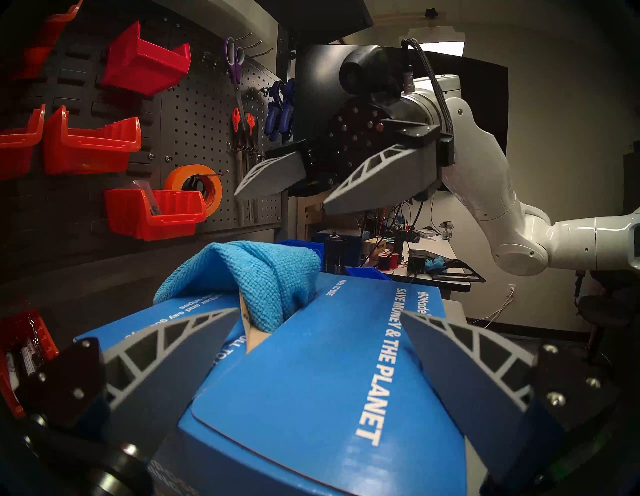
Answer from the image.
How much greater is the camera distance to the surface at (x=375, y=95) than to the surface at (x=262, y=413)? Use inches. 4.1 inches
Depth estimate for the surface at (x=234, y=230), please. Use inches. 26.9 inches
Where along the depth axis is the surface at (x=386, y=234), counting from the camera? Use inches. 54.8 inches
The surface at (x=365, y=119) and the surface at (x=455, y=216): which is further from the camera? the surface at (x=455, y=216)
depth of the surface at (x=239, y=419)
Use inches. 2.8 inches
